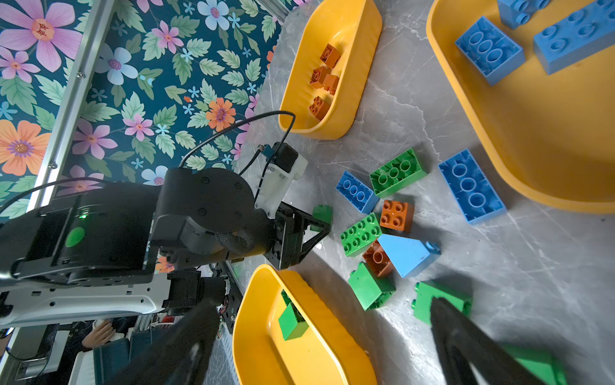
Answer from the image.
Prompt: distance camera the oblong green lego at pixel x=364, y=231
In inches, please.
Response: 11.1

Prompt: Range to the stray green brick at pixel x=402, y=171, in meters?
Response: 0.265

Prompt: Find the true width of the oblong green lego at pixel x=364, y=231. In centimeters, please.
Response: 3.3

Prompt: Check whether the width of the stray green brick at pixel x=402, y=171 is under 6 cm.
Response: Yes.

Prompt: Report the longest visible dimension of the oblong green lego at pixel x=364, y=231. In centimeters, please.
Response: 5.7

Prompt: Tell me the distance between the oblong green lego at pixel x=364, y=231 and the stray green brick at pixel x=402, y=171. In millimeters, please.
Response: 86

